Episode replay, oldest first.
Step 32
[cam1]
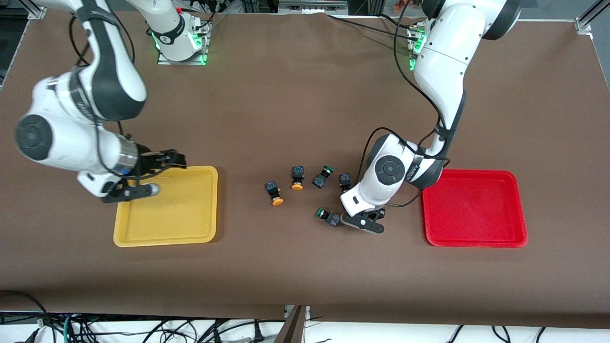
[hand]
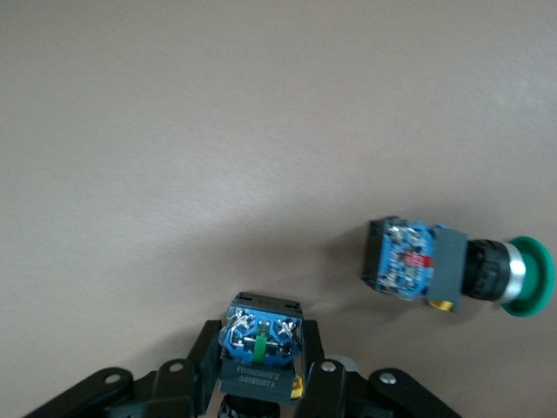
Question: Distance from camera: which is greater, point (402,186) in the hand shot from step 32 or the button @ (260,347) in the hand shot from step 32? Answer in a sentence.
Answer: Point (402,186) in the hand shot from step 32 is further away.

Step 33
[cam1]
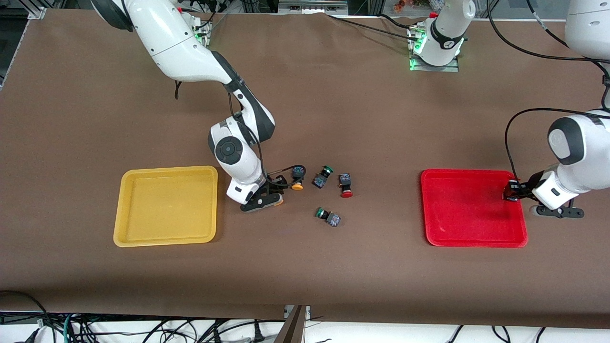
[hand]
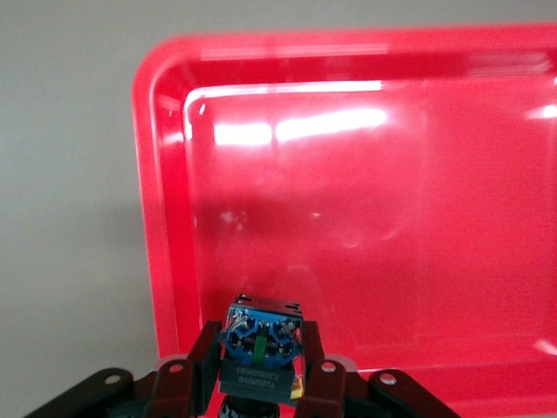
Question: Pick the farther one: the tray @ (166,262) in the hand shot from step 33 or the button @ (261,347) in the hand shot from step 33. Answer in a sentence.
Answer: I'd go with the tray.

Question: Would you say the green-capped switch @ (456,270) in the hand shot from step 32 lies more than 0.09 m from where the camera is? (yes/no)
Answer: Yes.

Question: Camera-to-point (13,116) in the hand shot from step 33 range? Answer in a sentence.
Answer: I'd say 0.224 m.

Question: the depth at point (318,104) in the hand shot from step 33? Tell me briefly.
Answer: Estimated at 0.230 m.

